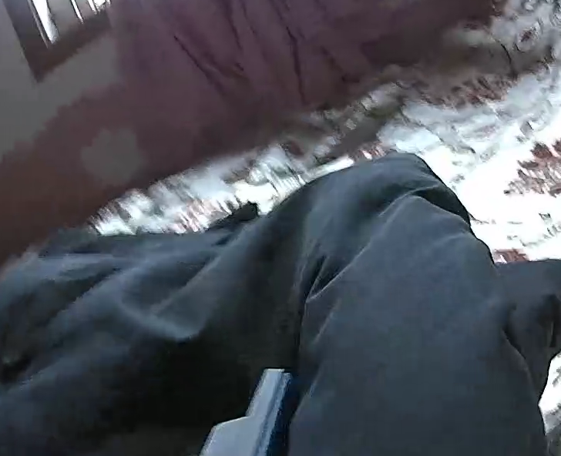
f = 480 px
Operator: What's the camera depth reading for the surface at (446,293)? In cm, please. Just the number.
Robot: 10.3
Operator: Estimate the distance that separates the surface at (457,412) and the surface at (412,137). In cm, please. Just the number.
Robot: 67.6
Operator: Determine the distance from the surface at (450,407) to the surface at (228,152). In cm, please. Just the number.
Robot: 101.9
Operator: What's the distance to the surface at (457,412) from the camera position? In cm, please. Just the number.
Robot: 8.1
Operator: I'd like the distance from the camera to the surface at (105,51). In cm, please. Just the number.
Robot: 120.5
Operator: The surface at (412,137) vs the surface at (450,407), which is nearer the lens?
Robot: surface at (450,407)
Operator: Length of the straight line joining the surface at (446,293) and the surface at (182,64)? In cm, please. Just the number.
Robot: 115.5
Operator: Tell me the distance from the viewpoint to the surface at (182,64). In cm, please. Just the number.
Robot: 113.7
